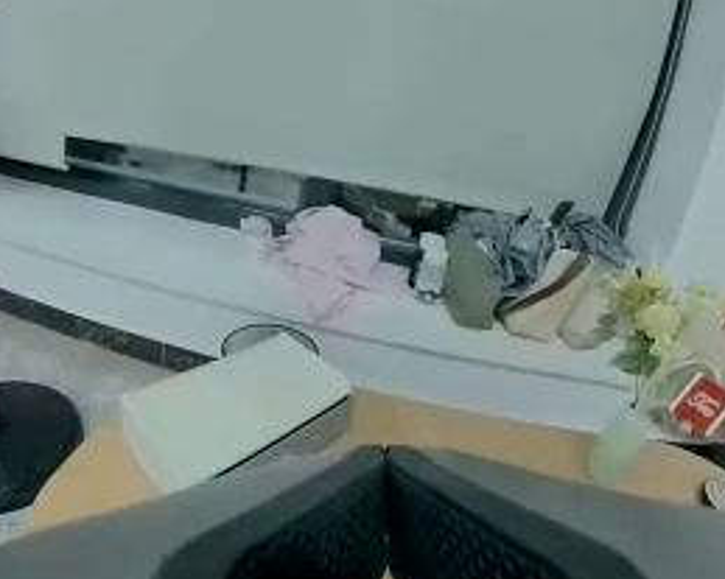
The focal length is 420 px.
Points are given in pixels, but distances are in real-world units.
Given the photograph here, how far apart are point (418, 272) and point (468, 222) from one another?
223 millimetres

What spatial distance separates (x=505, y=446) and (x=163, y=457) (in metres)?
0.451

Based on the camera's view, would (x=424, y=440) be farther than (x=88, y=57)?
No

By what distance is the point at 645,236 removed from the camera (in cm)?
102.5

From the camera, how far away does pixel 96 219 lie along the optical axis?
124.8 cm

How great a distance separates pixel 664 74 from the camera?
931 millimetres

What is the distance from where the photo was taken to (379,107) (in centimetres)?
106.5

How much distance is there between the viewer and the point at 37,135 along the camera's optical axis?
117.8 centimetres

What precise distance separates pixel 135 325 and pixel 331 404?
0.935 meters

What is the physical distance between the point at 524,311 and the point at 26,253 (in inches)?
58.36

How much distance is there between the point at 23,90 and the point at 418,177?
4.396 ft

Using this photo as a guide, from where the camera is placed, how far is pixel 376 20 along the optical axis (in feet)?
3.159

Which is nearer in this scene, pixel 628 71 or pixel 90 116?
pixel 628 71

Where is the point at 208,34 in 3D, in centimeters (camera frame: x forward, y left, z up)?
(100.8, 43.4, 69.1)

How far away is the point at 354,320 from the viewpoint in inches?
43.02

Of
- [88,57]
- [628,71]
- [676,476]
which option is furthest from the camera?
[88,57]

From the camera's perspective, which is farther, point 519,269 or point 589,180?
point 589,180

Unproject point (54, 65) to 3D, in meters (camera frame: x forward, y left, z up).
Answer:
(1.071, 0.991, 0.684)

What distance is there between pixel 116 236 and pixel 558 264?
1.255 m

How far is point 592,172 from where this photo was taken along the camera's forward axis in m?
1.099

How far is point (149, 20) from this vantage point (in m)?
0.998

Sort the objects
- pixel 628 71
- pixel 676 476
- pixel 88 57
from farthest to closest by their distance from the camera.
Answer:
pixel 88 57 > pixel 628 71 > pixel 676 476

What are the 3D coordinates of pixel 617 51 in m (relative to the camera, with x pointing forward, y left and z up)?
(0.933, -0.699, 0.645)
